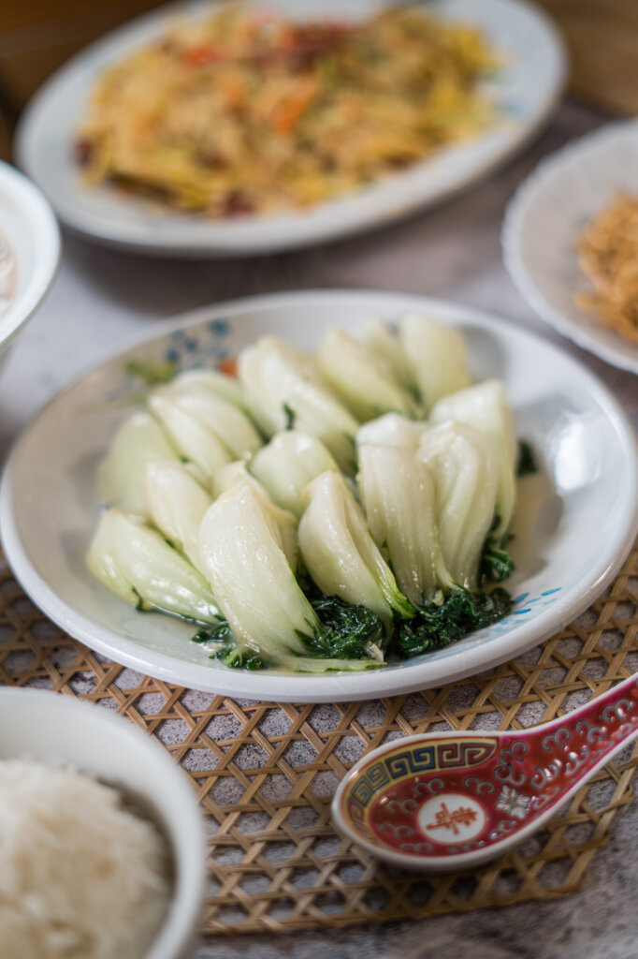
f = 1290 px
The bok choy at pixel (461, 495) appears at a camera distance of 51 centimetres.
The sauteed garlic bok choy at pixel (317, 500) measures 18 centimetres across.
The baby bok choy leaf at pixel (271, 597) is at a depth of 49 centimetres.
